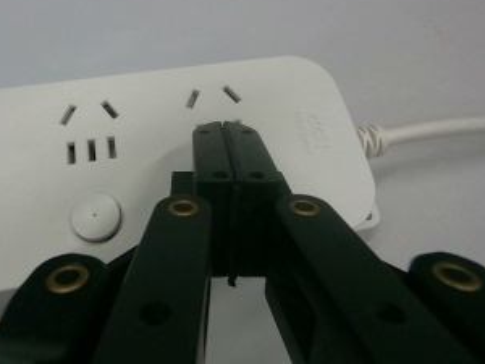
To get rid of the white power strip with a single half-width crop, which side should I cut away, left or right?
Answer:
left
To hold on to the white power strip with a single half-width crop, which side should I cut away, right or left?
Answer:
right
